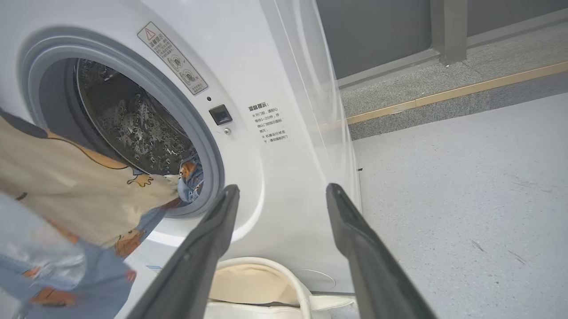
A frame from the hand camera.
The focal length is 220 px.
What's farther from the viewpoint: the raised kerb at x=443, y=93 or point x=491, y=173? -> Of the raised kerb at x=443, y=93 and point x=491, y=173, the one farther from the camera is the raised kerb at x=443, y=93.
point x=500, y=124 or point x=424, y=67 nearer to camera -> Comparing point x=500, y=124 with point x=424, y=67, the nearer to the camera is point x=500, y=124.
Camera-wise, point x=483, y=131 or point x=293, y=223, which is closer? -> Between point x=483, y=131 and point x=293, y=223, the one that comes first in depth is point x=293, y=223.
